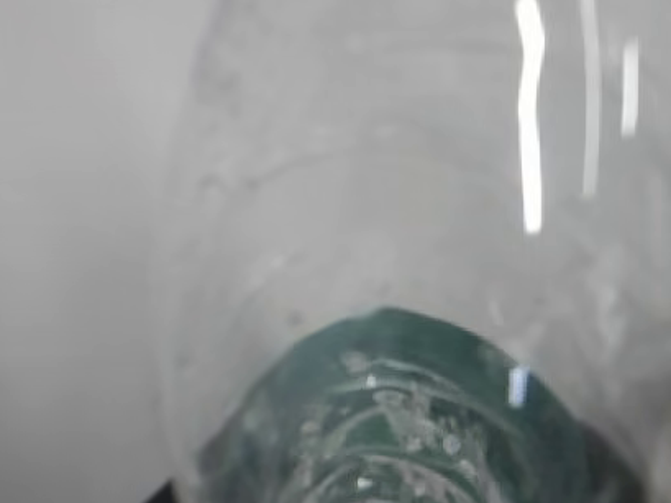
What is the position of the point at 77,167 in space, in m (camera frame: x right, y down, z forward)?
(-0.085, -0.028, 0.277)

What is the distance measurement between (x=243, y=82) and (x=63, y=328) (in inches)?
5.55

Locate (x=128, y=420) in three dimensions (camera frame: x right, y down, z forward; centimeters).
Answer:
(-5.7, 4.7, 22.9)

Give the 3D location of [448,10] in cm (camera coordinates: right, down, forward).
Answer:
(5.4, -11.5, 38.3)

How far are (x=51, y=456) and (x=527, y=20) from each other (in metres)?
0.291

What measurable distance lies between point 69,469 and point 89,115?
0.128m

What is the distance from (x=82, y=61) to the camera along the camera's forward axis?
0.305 metres

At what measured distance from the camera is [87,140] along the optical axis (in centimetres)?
28.5

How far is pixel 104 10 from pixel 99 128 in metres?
0.062

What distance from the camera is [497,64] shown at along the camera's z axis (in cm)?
37.2

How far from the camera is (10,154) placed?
27.7 cm

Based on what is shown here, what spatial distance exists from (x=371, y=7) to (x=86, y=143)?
0.157m

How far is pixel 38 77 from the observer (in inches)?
11.74

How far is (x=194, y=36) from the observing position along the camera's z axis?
1.053ft

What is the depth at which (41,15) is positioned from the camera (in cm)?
31.6

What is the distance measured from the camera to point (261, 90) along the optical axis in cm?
34.1

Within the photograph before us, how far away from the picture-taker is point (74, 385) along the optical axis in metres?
0.233
